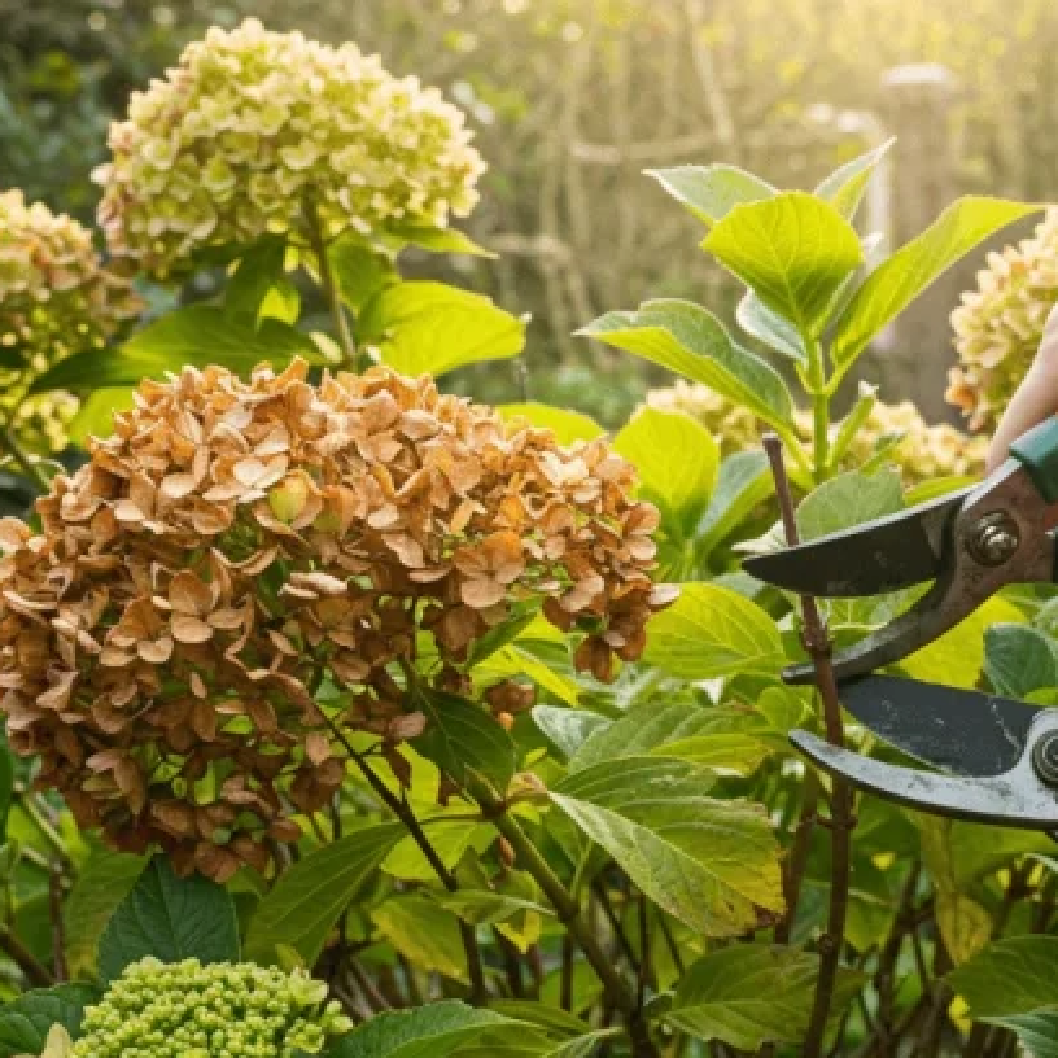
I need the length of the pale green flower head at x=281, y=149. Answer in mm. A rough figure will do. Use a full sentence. The longest measurement of the pale green flower head at x=281, y=149 is around 129 millimeters.
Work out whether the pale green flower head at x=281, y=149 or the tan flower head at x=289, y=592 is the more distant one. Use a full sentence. Checking the pale green flower head at x=281, y=149 against the tan flower head at x=289, y=592, the farther from the camera turns out to be the pale green flower head.
